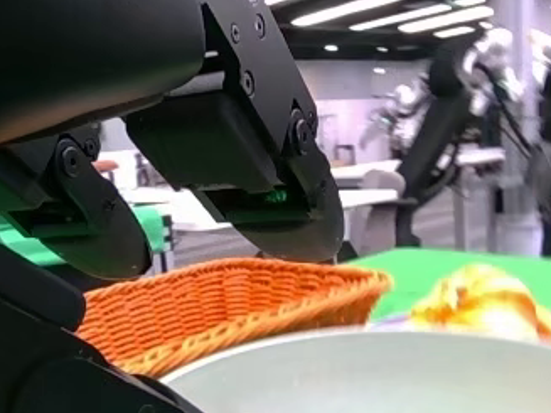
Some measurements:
Query: What distance is point (422, 118) from the camera at in centimetres? Roughly is fine.
Result: 232
Query: Give the depth of point (477, 69) relative to the camera. I need it in centimetres. Roughly is fine.
Result: 249
Query: What depth would a depth sensor at the camera report for point (240, 351) in centimetres? Roughly is fine.
Result: 31
Query: Find the distance between point (477, 69) and point (422, 118). I need it in centimetres. Roughly is fine.
Result: 35
Query: So how far away from us is point (440, 388) in this picture in centimetres? Roughly is fine.
Result: 31
